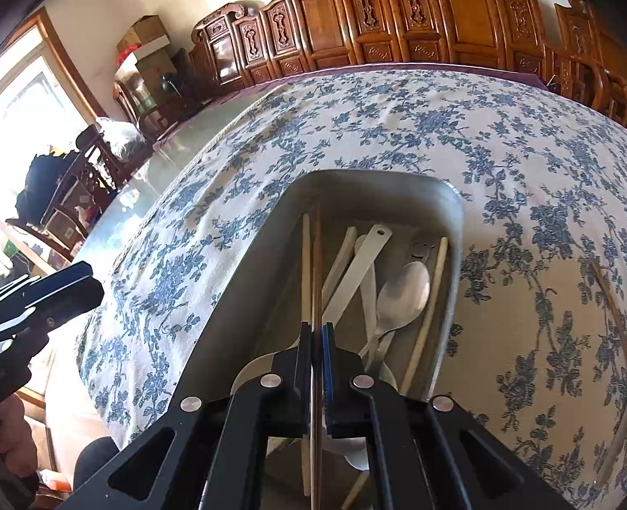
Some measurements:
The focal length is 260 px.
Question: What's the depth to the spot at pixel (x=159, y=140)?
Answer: approximately 122.8cm

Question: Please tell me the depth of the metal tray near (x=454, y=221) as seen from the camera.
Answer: approximately 14.5cm

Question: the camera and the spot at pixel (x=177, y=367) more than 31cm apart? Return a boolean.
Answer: false

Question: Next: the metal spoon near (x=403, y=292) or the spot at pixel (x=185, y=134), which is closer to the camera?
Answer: the metal spoon near (x=403, y=292)

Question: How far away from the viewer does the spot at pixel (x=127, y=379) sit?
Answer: approximately 19.2cm

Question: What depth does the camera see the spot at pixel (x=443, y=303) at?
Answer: approximately 14.7cm

